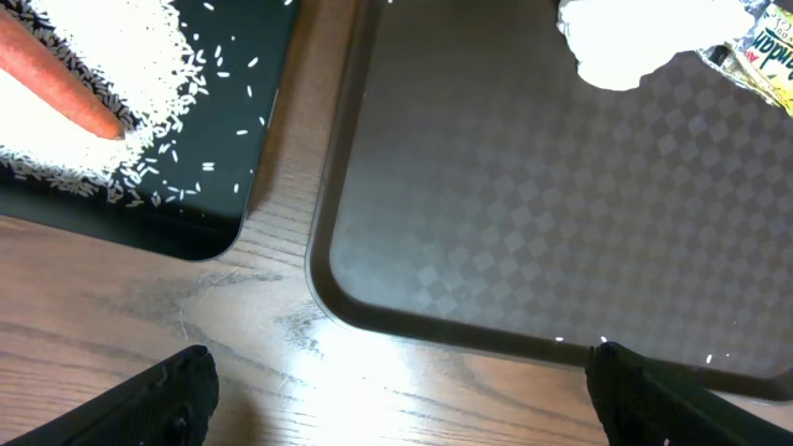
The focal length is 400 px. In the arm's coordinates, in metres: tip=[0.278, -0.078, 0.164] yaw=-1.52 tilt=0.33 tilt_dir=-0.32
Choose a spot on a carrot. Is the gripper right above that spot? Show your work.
Carrot: at (29, 62)
Where the gripper would land: (365, 235)
Error right in the image ≈ -0.177 m
Error up in the image ≈ 0.099 m
Image right, in the arm's axes = (cos(yaw), sin(yaw)) = (cos(-1.52), sin(-1.52)) = (0.051, -0.999)
Image up, in the arm's axes = (-sin(yaw), cos(yaw)) = (0.999, 0.051)
Move = error right × image right + error up × image up = -0.177 × (0.051, -0.999) + 0.099 × (0.999, 0.051) = (0.090, 0.182) m
New position = tip + move = (0.278, -0.078) + (0.090, 0.182) = (0.368, 0.104) m
Length of the move = √(0.090² + 0.182²) = 0.203 m
Lined up (within 0.02 m)? 0.203 ≥ 0.02, so no
